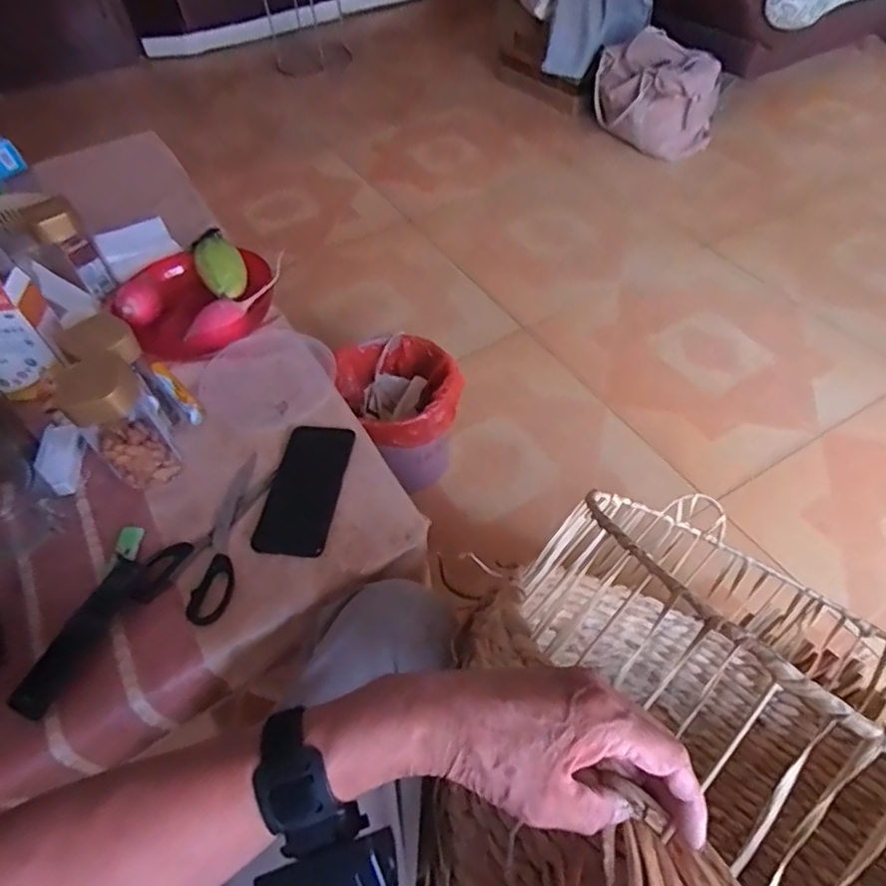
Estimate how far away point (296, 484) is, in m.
0.652
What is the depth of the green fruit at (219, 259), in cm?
86.4
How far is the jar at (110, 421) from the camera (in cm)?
63.5
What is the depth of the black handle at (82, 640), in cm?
55.0
